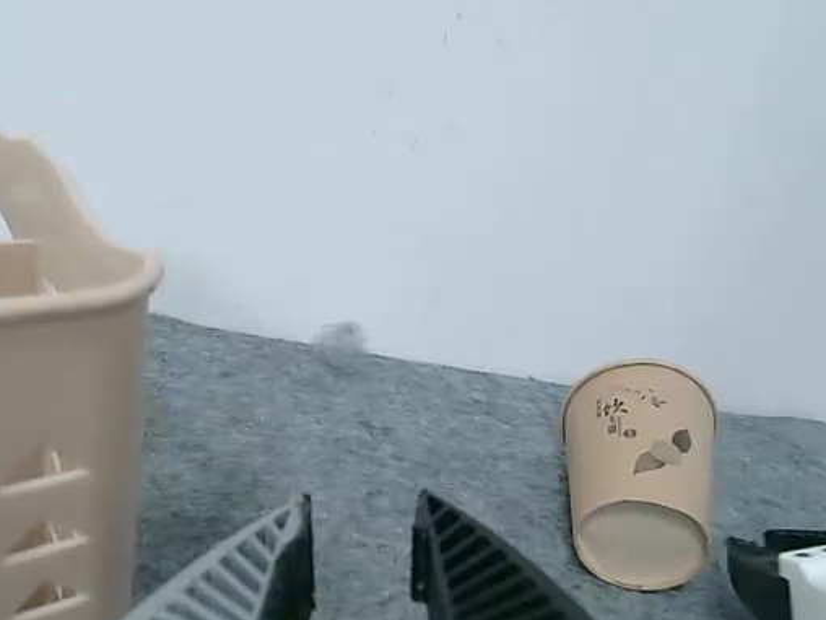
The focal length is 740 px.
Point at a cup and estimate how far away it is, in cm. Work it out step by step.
Pixel: (636, 521)
Endpoints: (639, 360), (639, 589)
Size in pixels = 589 − 360 = 229 px
Physical size ≈ 8.5 cm
Distance = focal length × physical size ÷ size in pixels = 740 × 8.5 ÷ 229 = 27.5 cm
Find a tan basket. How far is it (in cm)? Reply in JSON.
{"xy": [7, 342], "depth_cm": 10.8}
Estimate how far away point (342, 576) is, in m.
0.240
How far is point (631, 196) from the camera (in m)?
0.358
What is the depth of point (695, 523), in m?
0.252
